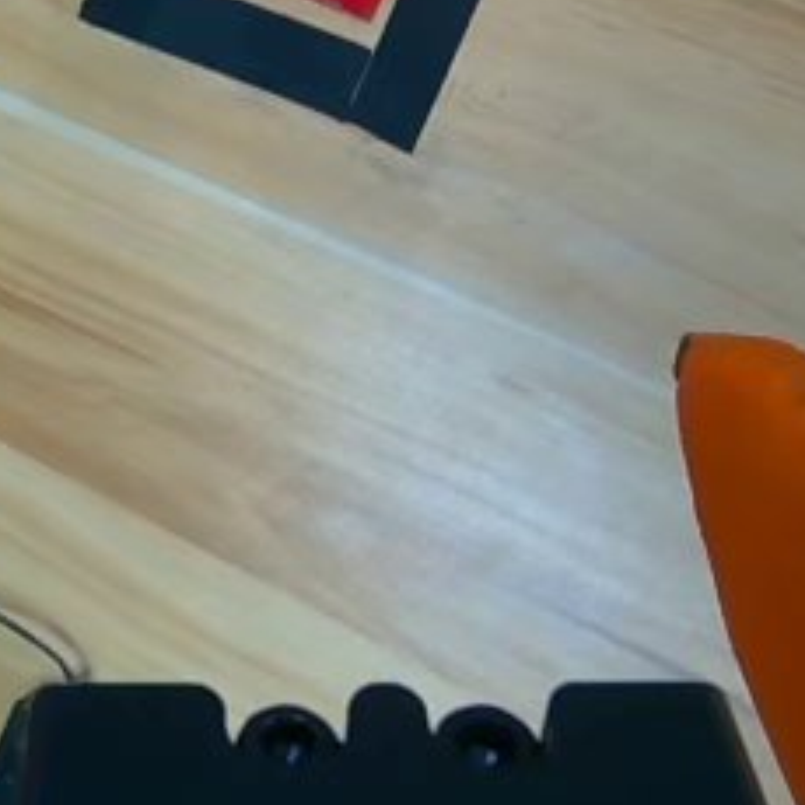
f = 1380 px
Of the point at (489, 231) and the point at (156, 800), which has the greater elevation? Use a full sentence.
Of the point at (489, 231) and the point at (156, 800), the point at (156, 800) is higher.
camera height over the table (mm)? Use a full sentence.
The lens's height over the table is 346 mm.
